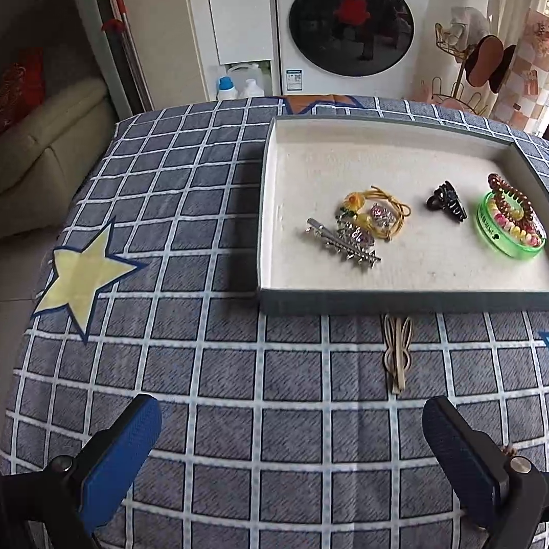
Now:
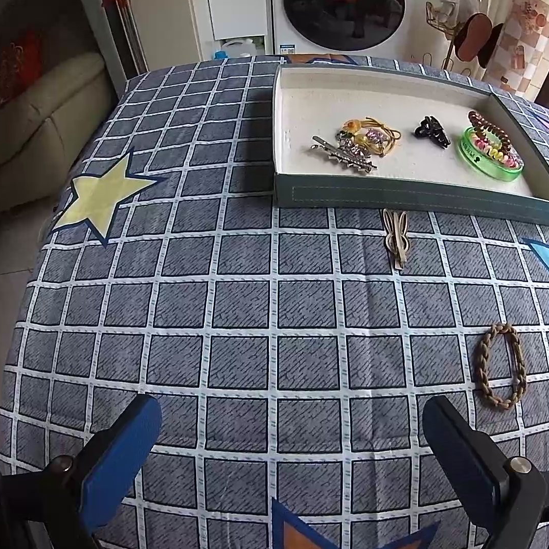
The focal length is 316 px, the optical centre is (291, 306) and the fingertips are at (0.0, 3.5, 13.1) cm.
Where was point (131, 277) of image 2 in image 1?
[111, 387]
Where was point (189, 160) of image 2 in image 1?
[171, 242]
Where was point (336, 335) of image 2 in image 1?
[321, 471]
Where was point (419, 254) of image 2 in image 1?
[421, 372]
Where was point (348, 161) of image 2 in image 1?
[347, 252]
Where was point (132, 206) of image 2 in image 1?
[111, 297]
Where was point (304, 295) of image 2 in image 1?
[290, 426]
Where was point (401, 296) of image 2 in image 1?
[395, 426]
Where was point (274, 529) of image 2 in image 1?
out of view
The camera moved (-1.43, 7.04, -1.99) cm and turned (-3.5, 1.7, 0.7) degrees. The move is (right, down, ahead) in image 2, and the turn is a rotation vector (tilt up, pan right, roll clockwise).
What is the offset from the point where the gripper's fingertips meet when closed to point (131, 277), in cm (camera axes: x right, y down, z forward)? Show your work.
In image 1: (111, 387)
Lens distortion: too large to triangulate
Depth by eye ~ 21.9 cm
Right of the camera ~ -12.3 cm
Down from the camera ~ -2.2 cm
From the fingertips = (right, down, depth) - fingertips = (-12.3, -2.2, 21.9) - (0.0, 3.5, 13.1) = (-12.3, -5.7, 8.8) cm
Would closing now pinch that exact spot? no
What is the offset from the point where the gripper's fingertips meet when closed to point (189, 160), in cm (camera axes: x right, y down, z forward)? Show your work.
In image 1: (171, 242)
Lens distortion: too large to triangulate
Depth by eye ~ 26.9 cm
Right of the camera ~ -9.8 cm
Down from the camera ~ -14.1 cm
From the fingertips = (right, down, depth) - fingertips = (-9.8, -14.1, 26.9) - (0.0, 3.5, 13.1) = (-9.8, -17.6, 13.8) cm
Would closing now pinch that exact spot? no
